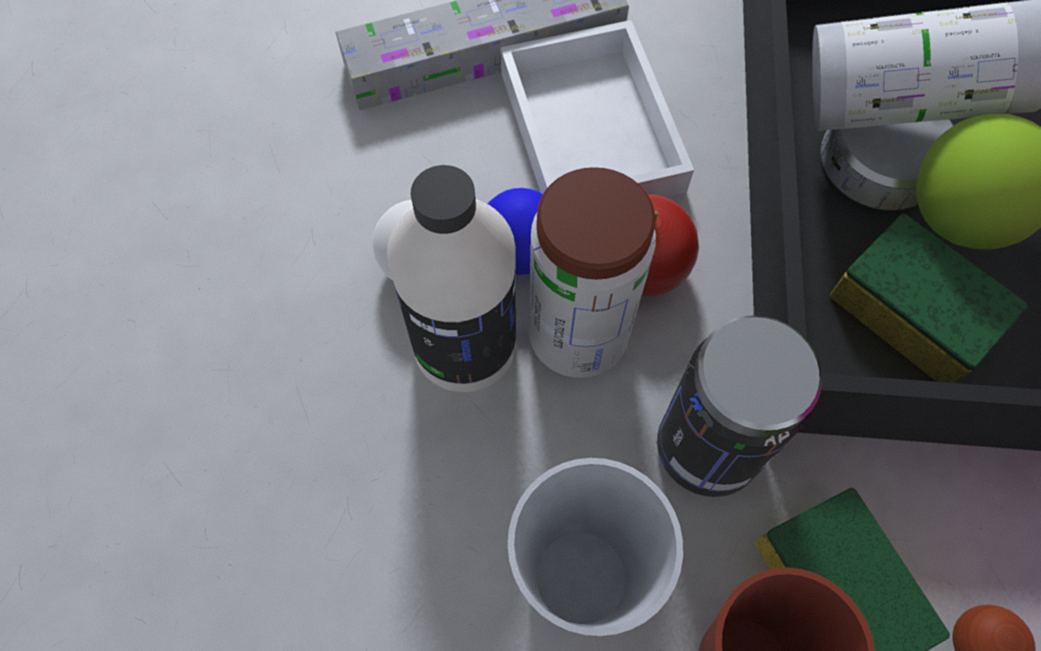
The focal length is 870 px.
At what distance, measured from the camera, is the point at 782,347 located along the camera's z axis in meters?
0.424

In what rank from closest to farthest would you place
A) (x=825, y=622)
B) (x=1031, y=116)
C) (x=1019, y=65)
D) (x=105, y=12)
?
(x=825, y=622) < (x=1019, y=65) < (x=1031, y=116) < (x=105, y=12)

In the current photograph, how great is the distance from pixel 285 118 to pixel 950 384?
478 millimetres

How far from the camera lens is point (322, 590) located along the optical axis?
503mm

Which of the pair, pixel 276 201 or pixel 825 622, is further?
pixel 276 201

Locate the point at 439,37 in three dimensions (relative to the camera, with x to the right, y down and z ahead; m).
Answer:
(-0.058, -0.208, 0.629)

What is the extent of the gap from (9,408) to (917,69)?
596 millimetres

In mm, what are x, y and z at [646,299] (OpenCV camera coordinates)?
(84, -18, 581)

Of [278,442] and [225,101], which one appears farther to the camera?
[225,101]

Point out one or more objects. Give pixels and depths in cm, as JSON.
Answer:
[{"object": "tray", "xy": [594, 109], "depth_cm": 64.2}, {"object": "sponge", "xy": [928, 301], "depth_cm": 53.4}]

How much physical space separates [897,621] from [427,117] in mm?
449

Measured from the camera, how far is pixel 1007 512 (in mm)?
522

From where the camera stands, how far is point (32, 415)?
21.53 inches

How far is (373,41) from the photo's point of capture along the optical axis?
2.058 ft

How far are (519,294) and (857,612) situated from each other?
11.17 inches

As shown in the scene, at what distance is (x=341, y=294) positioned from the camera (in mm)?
582

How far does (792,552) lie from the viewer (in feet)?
1.574

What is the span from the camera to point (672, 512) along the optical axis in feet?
1.350
